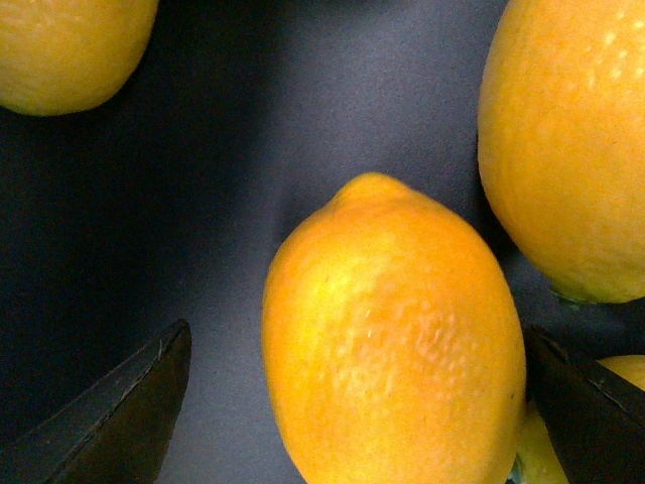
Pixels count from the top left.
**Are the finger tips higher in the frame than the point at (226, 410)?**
Yes.

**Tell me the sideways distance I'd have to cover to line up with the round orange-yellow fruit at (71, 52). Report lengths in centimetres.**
7.5 cm left to line up with the round orange-yellow fruit at (71, 52).

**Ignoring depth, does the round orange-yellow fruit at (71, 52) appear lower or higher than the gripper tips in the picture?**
The round orange-yellow fruit at (71, 52) is higher in the picture.

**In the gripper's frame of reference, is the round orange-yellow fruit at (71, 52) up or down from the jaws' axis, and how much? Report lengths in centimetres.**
In the gripper frame, the vertical correction needed to align with the round orange-yellow fruit at (71, 52) is 6.2 cm up.

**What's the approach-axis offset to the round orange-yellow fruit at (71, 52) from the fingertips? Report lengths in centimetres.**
4.1 cm forward.

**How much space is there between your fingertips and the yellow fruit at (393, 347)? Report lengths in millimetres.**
It measures 29 mm.

